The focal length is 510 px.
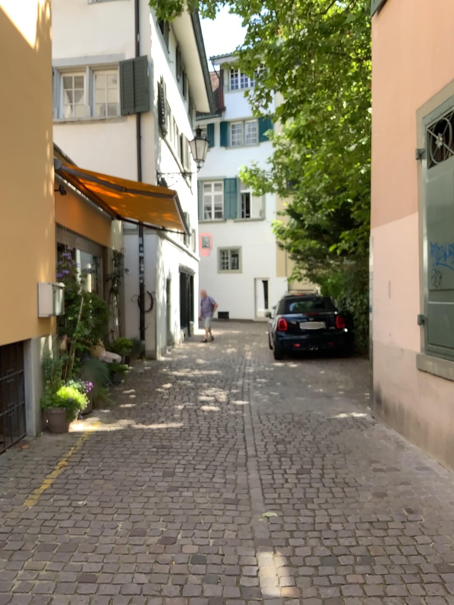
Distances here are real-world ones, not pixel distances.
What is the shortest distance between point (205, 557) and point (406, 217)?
351 centimetres

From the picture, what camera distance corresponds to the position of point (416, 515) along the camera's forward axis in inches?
128

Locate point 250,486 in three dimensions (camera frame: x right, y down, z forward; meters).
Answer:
(0.17, 1.40, 3.82)

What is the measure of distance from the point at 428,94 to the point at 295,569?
3.76 meters

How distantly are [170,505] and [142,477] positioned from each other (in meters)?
0.60

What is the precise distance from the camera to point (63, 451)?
4.63m

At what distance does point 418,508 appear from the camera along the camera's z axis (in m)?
3.36

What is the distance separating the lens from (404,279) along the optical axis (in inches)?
191

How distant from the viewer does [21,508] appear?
339 cm

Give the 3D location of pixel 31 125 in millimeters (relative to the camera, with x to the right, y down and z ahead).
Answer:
(-1937, -1724, 4996)

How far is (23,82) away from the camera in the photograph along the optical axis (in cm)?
483

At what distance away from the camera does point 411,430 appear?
4.74m

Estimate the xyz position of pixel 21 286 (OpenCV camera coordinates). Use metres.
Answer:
(-1.94, -0.14, 4.77)

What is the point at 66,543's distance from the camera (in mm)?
2928

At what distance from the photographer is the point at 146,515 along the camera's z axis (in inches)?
131

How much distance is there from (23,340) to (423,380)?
3765 mm

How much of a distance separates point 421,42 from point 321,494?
12.8 feet

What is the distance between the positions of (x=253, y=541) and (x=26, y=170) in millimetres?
3902
